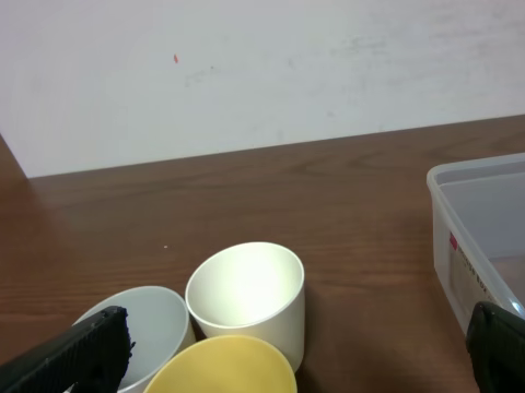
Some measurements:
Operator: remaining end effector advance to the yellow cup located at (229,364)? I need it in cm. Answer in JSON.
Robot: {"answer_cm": 6.0}
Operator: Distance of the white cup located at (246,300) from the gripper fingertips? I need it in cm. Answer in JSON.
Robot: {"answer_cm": 18.7}
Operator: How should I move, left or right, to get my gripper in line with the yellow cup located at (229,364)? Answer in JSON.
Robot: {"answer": "left"}
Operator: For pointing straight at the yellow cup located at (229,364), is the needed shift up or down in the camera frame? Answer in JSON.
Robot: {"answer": "down"}
